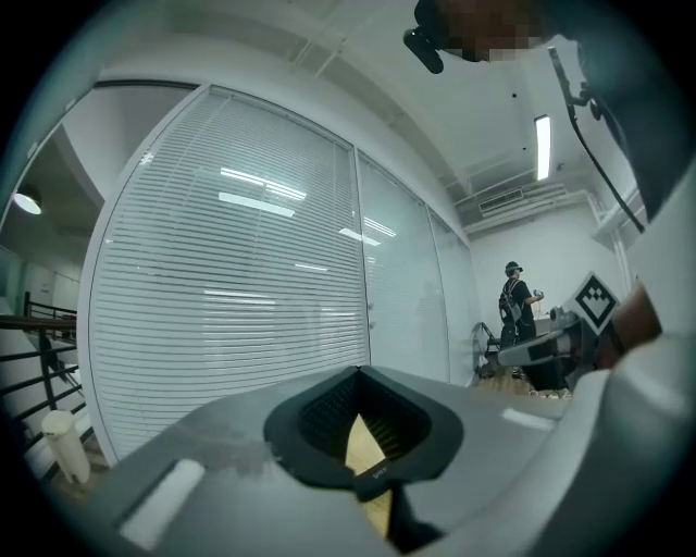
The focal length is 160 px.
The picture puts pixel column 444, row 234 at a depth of two hundred two centimetres.
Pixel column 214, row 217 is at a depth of forty-eight centimetres.
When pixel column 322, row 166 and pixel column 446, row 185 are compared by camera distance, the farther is pixel column 446, row 185.
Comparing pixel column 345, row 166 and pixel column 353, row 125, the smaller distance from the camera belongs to pixel column 345, row 166.
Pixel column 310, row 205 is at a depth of seventy-five centimetres.
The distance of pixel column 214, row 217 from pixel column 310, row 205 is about forty-three centimetres.
